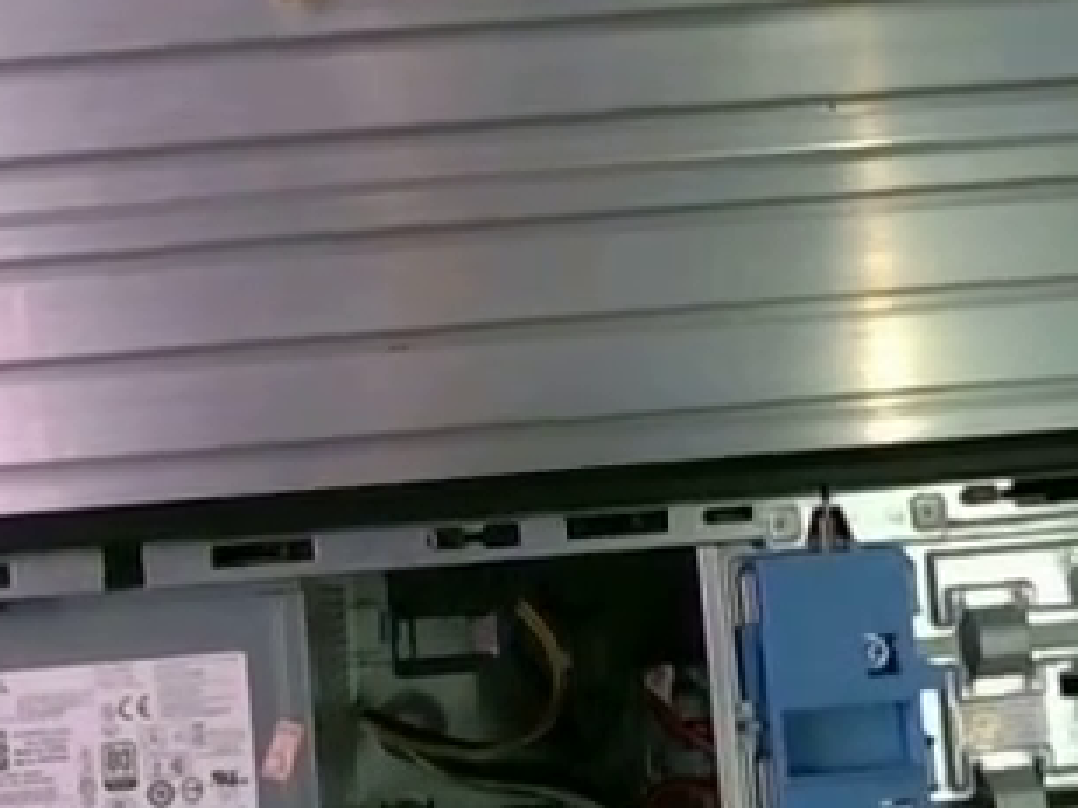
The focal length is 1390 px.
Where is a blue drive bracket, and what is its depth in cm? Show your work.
Pixel: (838, 673)
Edges: (762, 723), (922, 702)
Size in the image = √((922 − 762)² + (723 − 702)²) = 161 px
Physical size ≈ 4.2 cm
Depth = focal length × physical size ÷ size in the image = 1390 × 4.2 ÷ 161 = 36.3 cm
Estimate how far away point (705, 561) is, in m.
0.36
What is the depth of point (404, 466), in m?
0.53
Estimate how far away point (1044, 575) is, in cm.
36.8
